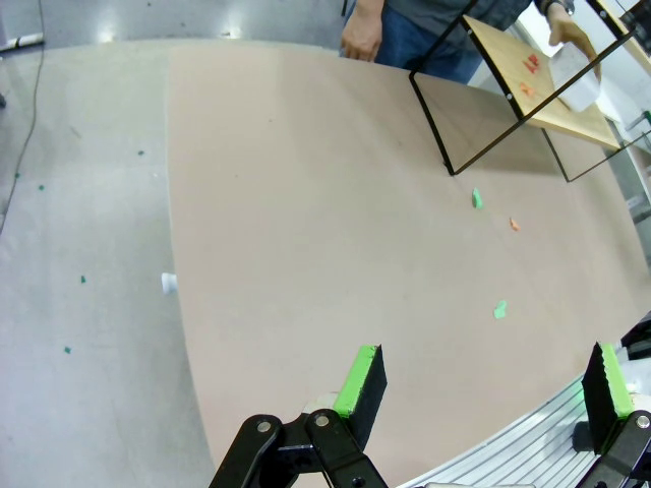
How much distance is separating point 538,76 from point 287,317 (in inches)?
22.36

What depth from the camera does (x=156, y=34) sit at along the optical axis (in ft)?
4.302

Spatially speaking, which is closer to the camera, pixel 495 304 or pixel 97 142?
pixel 495 304

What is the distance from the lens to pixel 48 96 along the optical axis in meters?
0.979

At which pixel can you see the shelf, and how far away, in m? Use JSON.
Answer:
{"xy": [529, 92], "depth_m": 0.467}

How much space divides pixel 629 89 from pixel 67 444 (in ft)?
7.971

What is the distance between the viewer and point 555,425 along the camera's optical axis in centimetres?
57.8

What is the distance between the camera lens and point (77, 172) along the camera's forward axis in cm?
98.7

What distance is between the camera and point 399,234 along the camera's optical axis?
51.2 centimetres

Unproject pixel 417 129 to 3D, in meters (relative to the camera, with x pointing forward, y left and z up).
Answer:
(0.603, -0.148, 0.234)

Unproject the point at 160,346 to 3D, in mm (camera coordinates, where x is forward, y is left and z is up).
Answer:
(973, 504, -242)

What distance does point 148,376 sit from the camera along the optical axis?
0.924 m

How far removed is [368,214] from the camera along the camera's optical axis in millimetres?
501

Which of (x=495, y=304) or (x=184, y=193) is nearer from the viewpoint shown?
(x=184, y=193)

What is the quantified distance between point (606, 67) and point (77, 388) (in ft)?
7.574

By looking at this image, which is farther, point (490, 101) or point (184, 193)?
point (490, 101)

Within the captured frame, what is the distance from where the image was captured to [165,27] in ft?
4.347

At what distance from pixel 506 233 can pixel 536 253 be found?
8.7 cm
